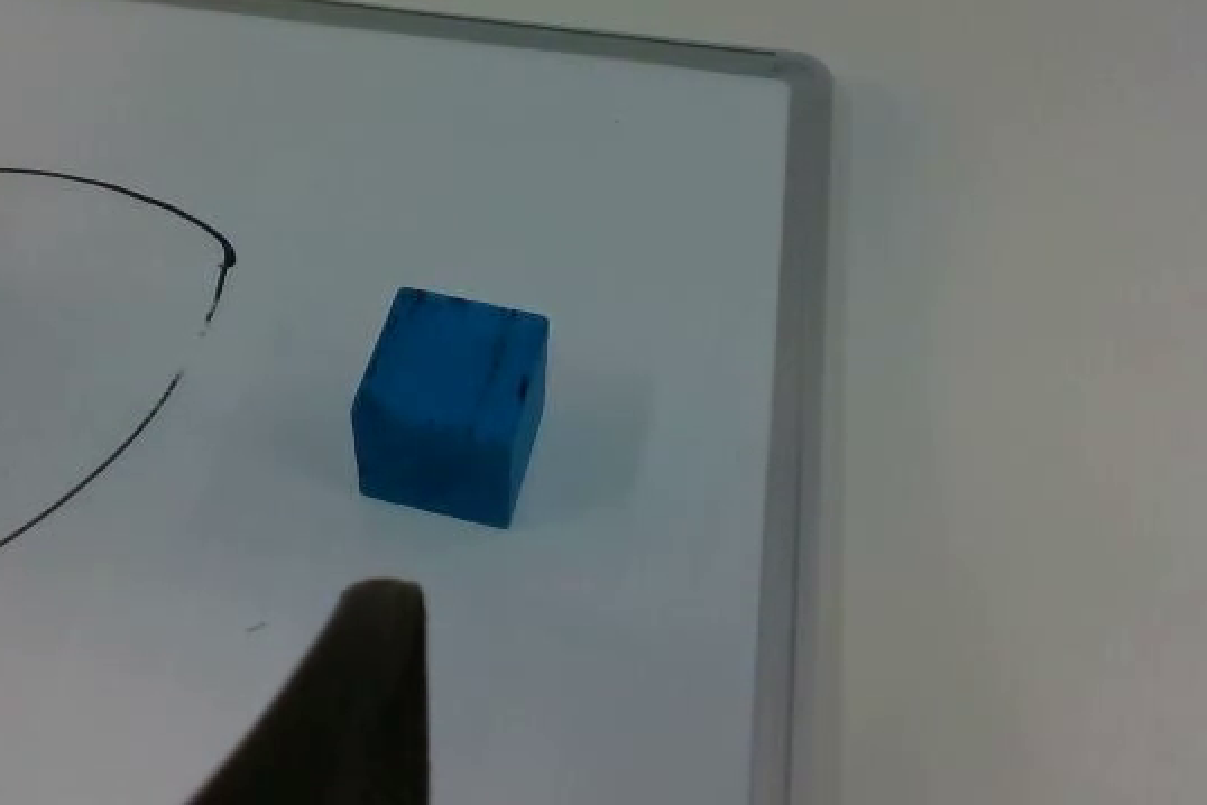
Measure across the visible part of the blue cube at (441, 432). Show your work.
Physical size ≈ 6.7 cm
Opposite edges: (422, 510), (475, 301)
Apparent size = sqrt((475 - 422)^2 + (510 - 301)^2) = 216 px
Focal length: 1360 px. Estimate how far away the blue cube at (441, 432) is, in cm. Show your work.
Depth = focal length * physical size / apparent size = 1360 * 6.7 / 216 = 42.2 cm
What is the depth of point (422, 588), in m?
0.410
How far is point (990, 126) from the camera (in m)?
0.540
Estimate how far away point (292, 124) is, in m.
0.541
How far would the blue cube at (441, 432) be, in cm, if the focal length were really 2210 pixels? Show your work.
Depth = focal length * physical size / apparent size = 2210 * 6.7 / 216 = 68.6 cm
